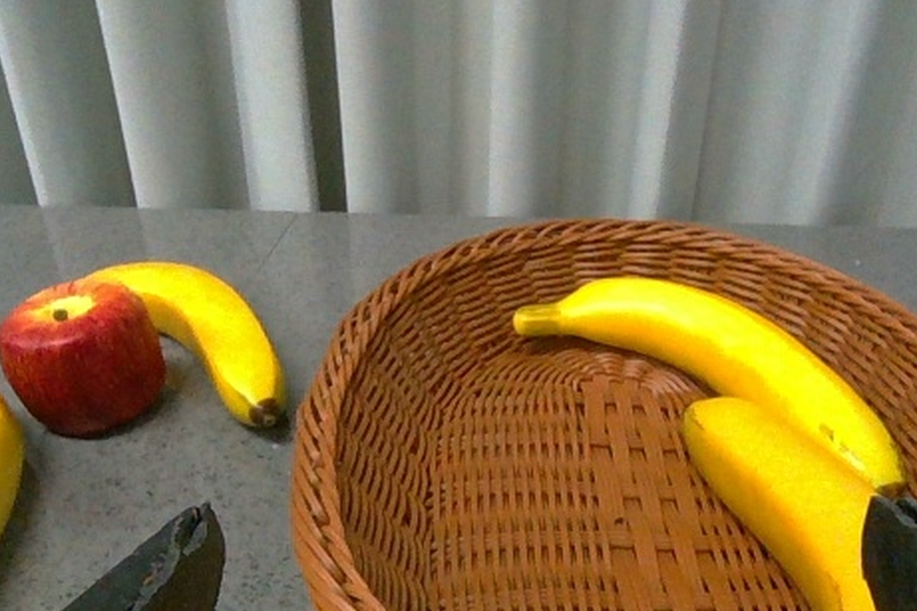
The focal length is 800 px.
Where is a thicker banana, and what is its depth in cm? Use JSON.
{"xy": [802, 536], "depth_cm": 25.4}
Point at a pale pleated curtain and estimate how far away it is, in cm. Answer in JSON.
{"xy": [516, 36], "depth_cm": 56.9}
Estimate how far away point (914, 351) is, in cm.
32.3
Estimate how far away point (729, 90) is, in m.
0.613
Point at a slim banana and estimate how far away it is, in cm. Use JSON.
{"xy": [715, 345], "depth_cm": 36.4}
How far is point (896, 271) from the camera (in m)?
0.541
